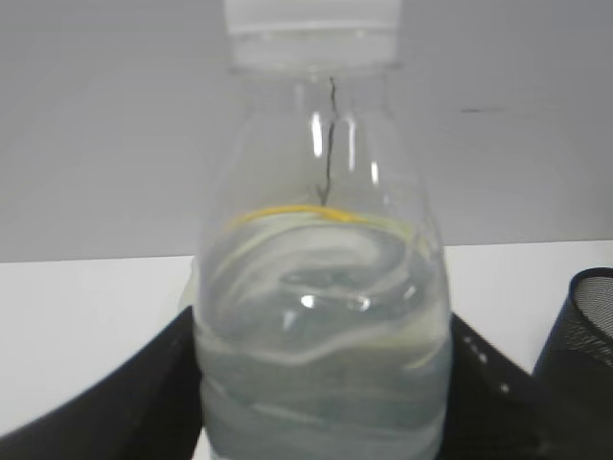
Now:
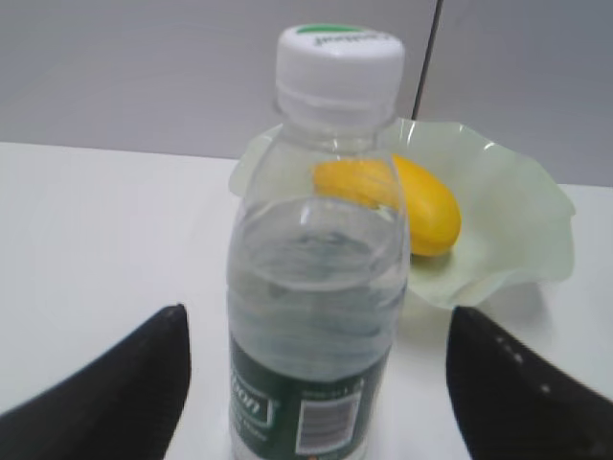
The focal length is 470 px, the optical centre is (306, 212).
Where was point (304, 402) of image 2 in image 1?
out of view
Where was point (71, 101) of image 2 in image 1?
[38, 234]
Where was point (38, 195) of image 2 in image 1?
[23, 323]
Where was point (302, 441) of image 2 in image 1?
out of view
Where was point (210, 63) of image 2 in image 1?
[151, 196]
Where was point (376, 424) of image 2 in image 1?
out of view
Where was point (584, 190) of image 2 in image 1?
[460, 252]
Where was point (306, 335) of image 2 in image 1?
out of view
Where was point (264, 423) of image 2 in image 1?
out of view
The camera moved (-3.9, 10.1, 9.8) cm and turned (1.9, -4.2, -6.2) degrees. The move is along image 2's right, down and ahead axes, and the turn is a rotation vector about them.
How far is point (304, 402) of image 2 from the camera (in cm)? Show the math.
Same point in image 1: out of view, so can't triangulate
Depth by eye: about 14.5 cm
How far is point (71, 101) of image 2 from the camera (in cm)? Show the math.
Same point in image 1: (38, 234)
Lens distortion: small
Without the rotation = (38, 234) rotated by (-1.9, 4.2, 6.2) degrees = (80, 222)
Disparity in y = 222 - 101 = 121 px
Pixels from centre = 222 - 212 = 10 px
Depth = (focal length * move down - pixels from centre * move ahead) / disparity = (470 * 10.1 - 10 * 9.8) / 121 = (4747 - 98) / 121 = 4649 / 121 = 38.4 cm
